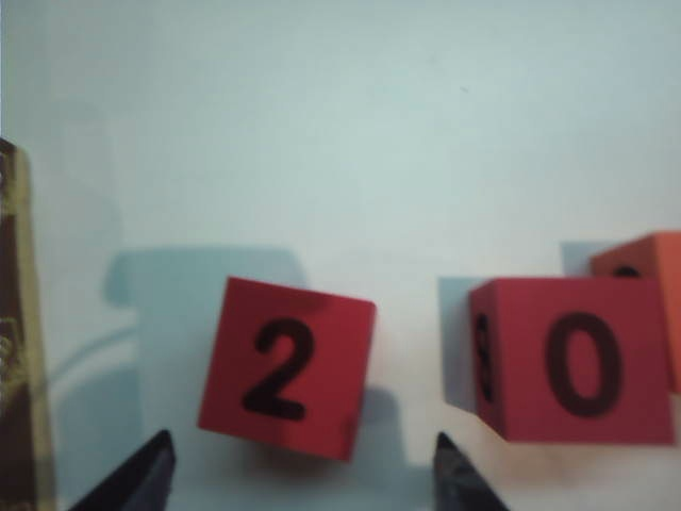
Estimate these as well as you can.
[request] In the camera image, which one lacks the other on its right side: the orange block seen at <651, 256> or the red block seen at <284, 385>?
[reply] the orange block
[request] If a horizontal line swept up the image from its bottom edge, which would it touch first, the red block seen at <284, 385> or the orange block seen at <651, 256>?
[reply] the red block
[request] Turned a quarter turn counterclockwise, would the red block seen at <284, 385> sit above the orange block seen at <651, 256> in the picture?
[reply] no
